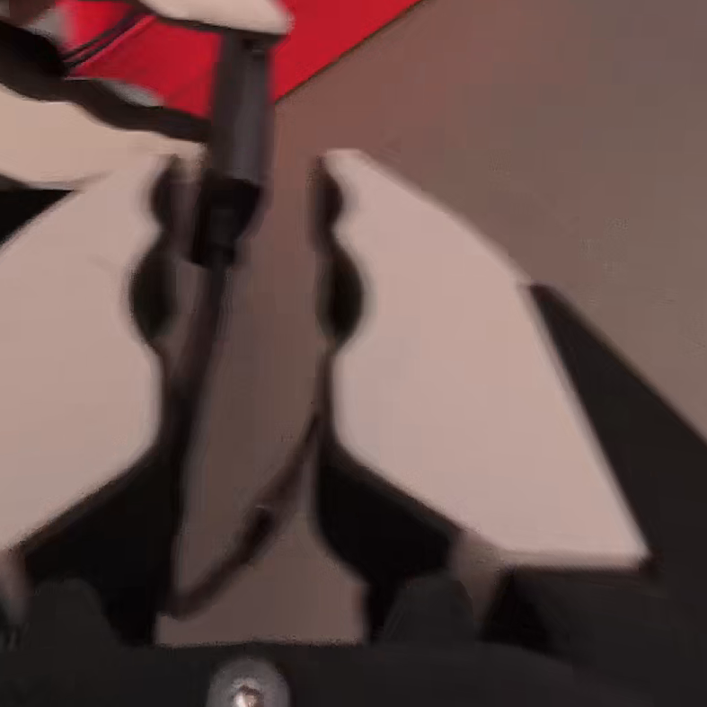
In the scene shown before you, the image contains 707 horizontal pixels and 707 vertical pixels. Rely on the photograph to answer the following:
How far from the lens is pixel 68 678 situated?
55 mm

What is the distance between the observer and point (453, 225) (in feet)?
0.35

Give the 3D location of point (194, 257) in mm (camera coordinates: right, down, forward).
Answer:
(-29, -18, 130)

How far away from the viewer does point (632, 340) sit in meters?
0.28

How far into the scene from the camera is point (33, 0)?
19.6cm

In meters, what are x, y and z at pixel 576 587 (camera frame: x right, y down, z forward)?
(0.018, 0.018, 0.070)

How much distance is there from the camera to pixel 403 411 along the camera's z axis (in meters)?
0.08

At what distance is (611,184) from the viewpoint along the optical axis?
0.31m

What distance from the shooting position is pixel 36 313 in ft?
0.28

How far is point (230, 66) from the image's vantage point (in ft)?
0.46

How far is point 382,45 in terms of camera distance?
0.40m
